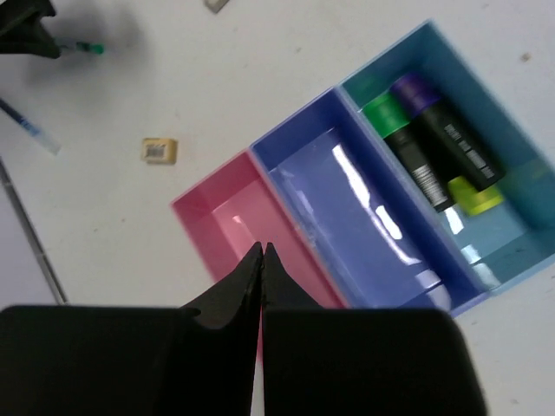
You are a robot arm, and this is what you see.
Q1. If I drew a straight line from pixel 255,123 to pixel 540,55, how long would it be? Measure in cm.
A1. 24.0

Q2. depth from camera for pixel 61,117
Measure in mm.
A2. 376

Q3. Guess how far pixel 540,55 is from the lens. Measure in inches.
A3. 10.5

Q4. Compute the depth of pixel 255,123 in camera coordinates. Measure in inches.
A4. 12.6

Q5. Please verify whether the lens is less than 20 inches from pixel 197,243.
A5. Yep.

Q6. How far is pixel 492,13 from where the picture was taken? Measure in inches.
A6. 11.0

